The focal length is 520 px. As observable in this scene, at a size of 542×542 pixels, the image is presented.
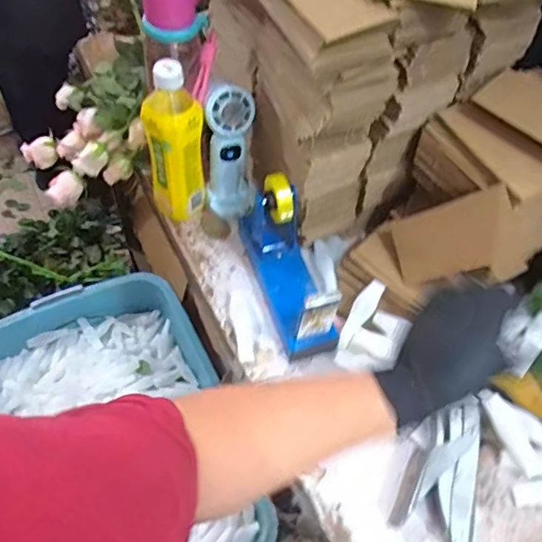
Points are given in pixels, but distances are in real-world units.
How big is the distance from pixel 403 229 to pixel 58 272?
4.900ft

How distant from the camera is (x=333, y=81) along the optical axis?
48.7 centimetres

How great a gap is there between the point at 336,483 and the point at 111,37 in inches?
35.65

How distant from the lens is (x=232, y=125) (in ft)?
2.088

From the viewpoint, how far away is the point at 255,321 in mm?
647

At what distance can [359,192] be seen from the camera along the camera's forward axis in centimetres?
65.8

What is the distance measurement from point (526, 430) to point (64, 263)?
166.7 cm

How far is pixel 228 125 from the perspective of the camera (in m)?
0.637

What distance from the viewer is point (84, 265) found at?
5.838ft

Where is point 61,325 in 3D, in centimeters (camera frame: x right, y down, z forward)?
(-50.9, 13.2, 125.5)

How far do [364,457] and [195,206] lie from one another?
396mm

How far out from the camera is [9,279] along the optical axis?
177.5cm

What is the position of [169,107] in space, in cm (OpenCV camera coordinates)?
(-11.8, -19.0, 60.3)

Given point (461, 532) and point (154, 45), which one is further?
point (154, 45)

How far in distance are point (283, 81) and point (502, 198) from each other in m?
0.264

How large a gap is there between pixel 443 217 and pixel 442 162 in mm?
61

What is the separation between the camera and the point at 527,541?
1.733 feet

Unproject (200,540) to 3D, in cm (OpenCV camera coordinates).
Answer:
(-12.9, 49.2, 94.7)

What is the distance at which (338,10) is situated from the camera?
46.1cm

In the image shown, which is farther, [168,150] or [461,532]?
[168,150]

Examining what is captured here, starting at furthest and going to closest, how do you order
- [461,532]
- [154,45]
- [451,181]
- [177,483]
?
1. [154,45]
2. [451,181]
3. [461,532]
4. [177,483]

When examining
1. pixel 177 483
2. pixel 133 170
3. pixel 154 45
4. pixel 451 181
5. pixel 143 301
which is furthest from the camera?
pixel 143 301

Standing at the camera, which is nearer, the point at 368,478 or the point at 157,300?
the point at 368,478
